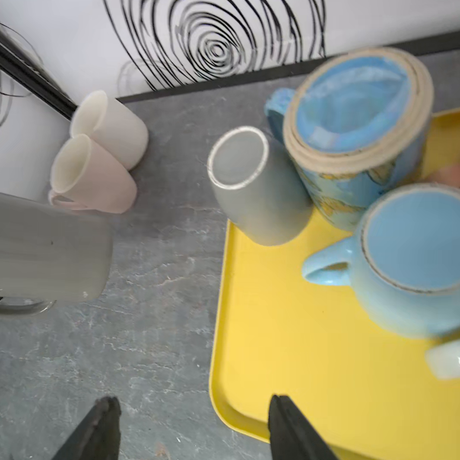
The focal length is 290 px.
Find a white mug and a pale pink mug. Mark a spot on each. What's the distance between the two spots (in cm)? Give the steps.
White mug: at (103, 119), depth ≈ 40.3 cm
Pale pink mug: at (89, 179), depth ≈ 37.1 cm
Difference across the image ≈ 8.5 cm
Depth difference = 40.3 − 37.1 = 3.2 cm
Total distance = √(difference across the image² + depth difference²) = √(8.5² + 3.2²) = 9.1 cm
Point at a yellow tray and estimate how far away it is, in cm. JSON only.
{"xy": [458, 442], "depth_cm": 19.3}
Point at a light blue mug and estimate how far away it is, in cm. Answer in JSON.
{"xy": [423, 254], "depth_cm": 14.7}
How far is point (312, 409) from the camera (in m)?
0.24
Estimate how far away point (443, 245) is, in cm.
14.4
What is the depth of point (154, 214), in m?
0.42
